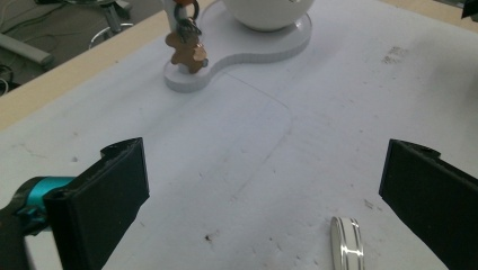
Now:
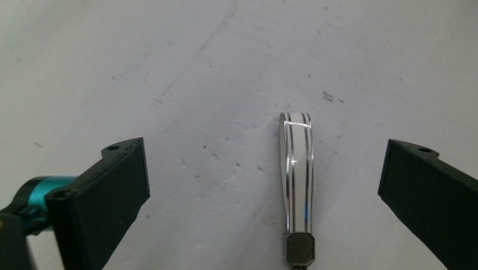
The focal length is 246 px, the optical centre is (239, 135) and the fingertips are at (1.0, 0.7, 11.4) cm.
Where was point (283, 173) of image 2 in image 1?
[336, 267]
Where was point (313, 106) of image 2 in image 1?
[357, 211]
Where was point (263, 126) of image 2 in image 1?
[317, 225]
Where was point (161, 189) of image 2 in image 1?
out of view
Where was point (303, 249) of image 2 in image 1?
out of view
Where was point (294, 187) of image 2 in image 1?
out of view
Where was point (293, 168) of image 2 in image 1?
[347, 257]
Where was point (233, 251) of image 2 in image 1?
out of view
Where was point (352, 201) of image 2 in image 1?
out of view
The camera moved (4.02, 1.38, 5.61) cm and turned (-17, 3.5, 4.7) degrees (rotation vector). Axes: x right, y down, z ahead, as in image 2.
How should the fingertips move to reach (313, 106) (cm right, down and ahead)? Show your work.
Same point in image 1: (357, 211)
Lens distortion: small
Corrected for the turn = (357, 211) rotated by (17, -3.5, -4.7) degrees = (337, 126)
Shift in x = 337 - 313 = 24 px
Pixels from centre = 337 - 239 = 98 px
Depth = (focal length × move right - pixels from centre × move ahead) / shift = (246 × 4.02 - 98 × 5.61) / 24 = (988.92 - 549.78) / 24 = 439.14 / 24 = 18.3 cm
Right of the camera = (x - centre x) × depth / focal length = (313 - 239) × 18.3 / 246 = 5.5 cm
Down from the camera = (y - centre y) × depth / focal length = (106 - 135) × 18.3 / 246 = -2.2 cm
Offset = (right, down, depth) - fingertips = (5.5, -2.2, 18.3) - (1.0, 0.7, 11.4) = (4.5, -2.9, 6.9) cm
Between the fingers? no
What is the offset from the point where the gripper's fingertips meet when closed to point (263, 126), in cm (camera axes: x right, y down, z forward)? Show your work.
Same point in image 1: (317, 225)
Lens distortion: small
Corrected for the turn = (317, 225) rotated by (17, -3.5, -4.7) degrees = (301, 142)
Shift in x = 301 - 263 = 38 px
Pixels from centre = 301 - 239 = 62 px
Depth = (focal length × move right - pixels from centre × move ahead) / shift = (246 × 4.02 - 62 × 5.61) / 38 = (988.92 - 347.82) / 38 = 641.1 / 38 = 16.9 cm
Right of the camera = (x - centre x) × depth / focal length = (263 - 239) × 16.9 / 246 = 1.6 cm
Down from the camera = (y - centre y) × depth / focal length = (126 - 135) × 16.9 / 246 = -0.6 cm
Offset = (right, down, depth) - fingertips = (1.6, -0.6, 16.9) - (1.0, 0.7, 11.4) = (0.6, -1.3, 5.5) cm
Between the fingers? no
